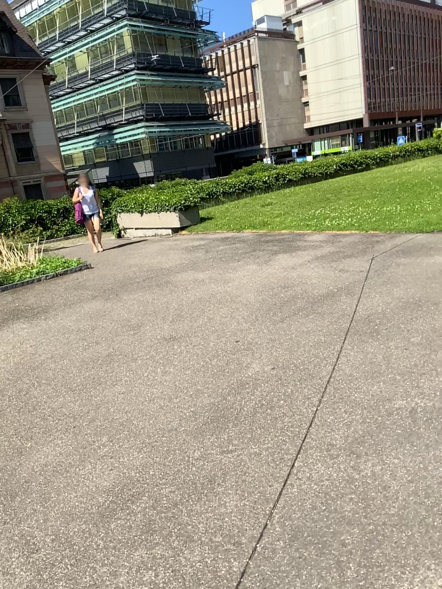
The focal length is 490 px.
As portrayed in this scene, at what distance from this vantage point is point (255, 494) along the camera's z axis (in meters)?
2.10

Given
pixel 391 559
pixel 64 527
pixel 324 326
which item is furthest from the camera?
pixel 324 326

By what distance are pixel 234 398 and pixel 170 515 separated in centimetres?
101

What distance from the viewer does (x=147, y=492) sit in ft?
7.36

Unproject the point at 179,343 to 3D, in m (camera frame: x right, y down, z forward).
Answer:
(-0.33, 0.45, 4.05)

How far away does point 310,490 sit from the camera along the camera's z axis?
208 centimetres

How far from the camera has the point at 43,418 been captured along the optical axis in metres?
3.12

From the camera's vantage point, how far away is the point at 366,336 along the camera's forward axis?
3.59m

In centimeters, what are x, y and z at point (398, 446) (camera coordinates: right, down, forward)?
(83, 74, 228)

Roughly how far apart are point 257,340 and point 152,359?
84 centimetres

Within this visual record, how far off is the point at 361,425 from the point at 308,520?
715 mm

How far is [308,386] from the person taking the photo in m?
2.98

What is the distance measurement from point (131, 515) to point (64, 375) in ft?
6.07

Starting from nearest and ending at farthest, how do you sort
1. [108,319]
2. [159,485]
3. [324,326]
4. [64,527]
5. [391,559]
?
[391,559], [64,527], [159,485], [324,326], [108,319]

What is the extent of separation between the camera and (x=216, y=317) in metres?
4.50

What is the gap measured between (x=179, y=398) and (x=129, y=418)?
1.14 ft

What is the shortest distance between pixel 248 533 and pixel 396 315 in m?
2.50

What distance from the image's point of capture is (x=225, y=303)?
15.9ft

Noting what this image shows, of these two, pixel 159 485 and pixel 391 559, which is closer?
pixel 391 559

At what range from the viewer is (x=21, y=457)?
8.91ft

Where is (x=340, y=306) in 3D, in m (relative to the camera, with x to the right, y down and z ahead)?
(1.07, 0.16, 4.31)

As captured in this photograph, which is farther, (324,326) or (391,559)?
(324,326)
